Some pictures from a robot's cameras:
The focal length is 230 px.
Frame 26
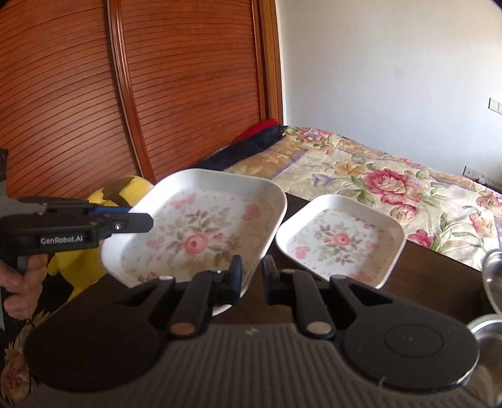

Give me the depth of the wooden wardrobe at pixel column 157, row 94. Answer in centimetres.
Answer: 67.7 cm or so.
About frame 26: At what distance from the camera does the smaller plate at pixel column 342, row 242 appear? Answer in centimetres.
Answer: Roughly 28.0 cm from the viewpoint.
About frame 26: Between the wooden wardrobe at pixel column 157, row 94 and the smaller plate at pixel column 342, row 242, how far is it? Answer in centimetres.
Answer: Close to 73.8 cm.
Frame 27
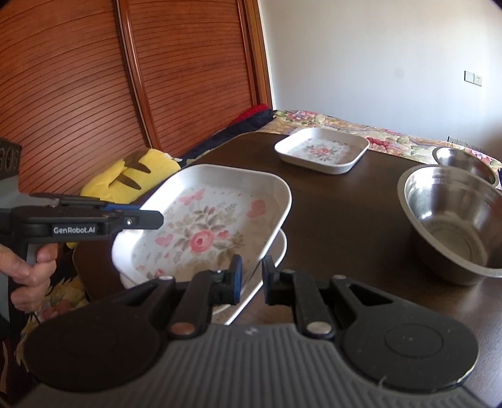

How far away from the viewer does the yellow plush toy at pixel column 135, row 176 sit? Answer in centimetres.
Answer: Its depth is about 60.1 cm.
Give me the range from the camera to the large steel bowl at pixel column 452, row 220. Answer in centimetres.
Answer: 21.7 cm or so.
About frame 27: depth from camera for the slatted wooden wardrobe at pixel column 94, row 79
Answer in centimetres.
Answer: The depth is 56.0 cm.
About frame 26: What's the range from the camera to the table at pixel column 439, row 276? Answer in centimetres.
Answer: Close to 21.3 cm.
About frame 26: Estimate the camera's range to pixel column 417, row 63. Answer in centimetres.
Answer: Looks like 112.4 cm.
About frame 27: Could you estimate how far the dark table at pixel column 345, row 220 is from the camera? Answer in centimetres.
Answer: 25.3 cm from the camera.
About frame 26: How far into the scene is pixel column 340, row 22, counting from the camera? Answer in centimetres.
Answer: Close to 129.1 cm.
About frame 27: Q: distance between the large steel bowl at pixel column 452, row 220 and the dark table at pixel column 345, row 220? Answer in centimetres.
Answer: It comes to 15.6 cm.
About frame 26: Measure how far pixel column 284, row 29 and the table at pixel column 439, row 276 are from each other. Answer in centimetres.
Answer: ~215.7 cm
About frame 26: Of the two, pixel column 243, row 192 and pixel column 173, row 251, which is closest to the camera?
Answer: Pixel column 173, row 251 sits closer.
